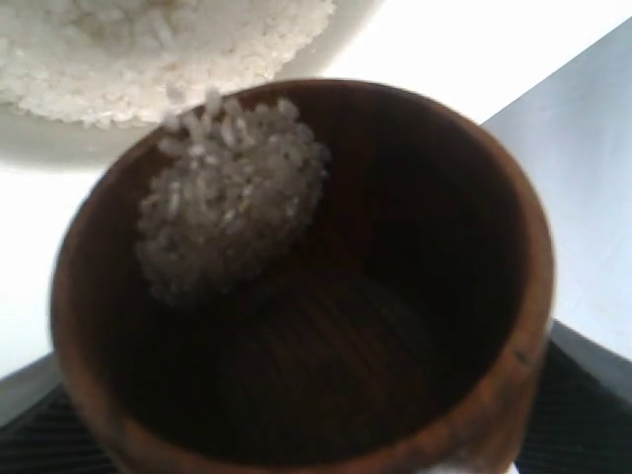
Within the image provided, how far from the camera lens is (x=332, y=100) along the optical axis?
10.6 centimetres

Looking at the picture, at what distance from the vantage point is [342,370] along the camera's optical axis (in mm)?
119

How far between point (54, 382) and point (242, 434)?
1.85 inches

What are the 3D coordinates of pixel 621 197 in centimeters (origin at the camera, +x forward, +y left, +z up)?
(60.1, -37.5, 2.4)

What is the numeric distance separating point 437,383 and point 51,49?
0.379ft

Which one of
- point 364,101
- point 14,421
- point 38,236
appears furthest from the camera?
point 38,236

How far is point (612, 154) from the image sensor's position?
60.4 cm

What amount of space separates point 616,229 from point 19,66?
663 millimetres

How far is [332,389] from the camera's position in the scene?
0.382 ft

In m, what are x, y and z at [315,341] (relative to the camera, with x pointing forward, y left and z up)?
(0.122, 0.000, -0.031)

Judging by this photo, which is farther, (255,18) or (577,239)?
(577,239)

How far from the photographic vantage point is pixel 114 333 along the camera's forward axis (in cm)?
9.0

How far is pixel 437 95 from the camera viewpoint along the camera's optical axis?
0.370m

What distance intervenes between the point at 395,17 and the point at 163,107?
0.161 m

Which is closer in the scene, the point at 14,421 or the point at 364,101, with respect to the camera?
the point at 14,421

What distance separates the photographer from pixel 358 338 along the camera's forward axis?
123 millimetres

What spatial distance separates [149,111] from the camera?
0.441 ft

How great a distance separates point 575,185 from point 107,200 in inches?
25.48

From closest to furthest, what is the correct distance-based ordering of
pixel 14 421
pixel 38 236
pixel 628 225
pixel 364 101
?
pixel 14 421
pixel 364 101
pixel 38 236
pixel 628 225

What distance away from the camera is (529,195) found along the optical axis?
0.082m

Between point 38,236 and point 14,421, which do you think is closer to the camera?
point 14,421

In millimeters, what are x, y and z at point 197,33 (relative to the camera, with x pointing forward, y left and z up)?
(118, 28, 45)
